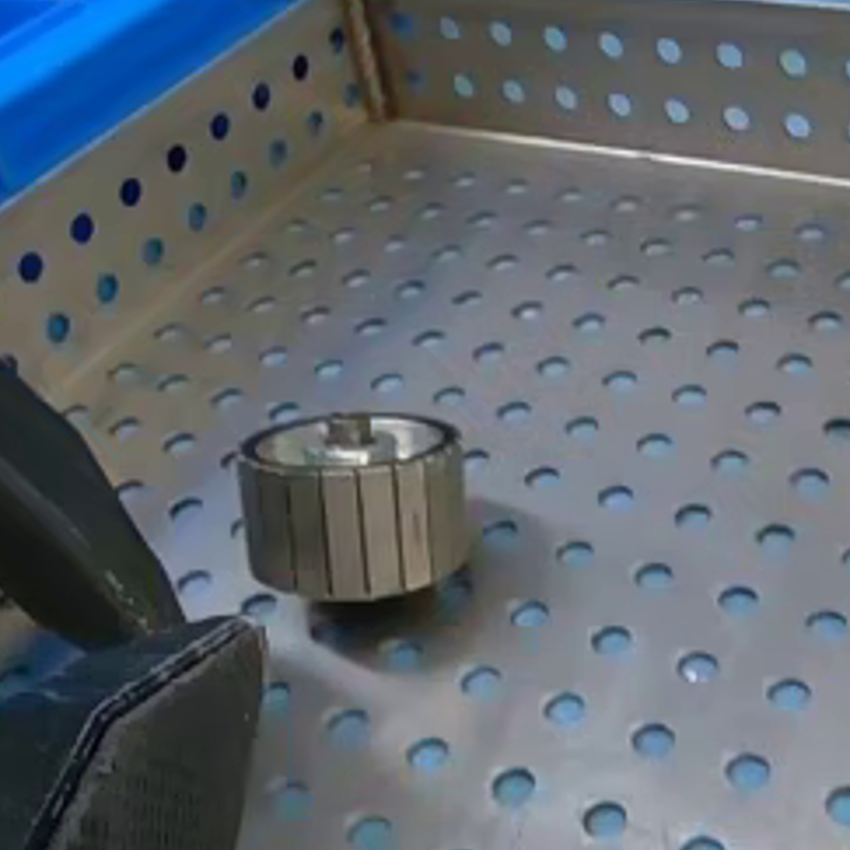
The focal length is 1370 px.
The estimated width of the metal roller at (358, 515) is 3 centimetres.
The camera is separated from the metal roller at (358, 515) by 21 centimetres.
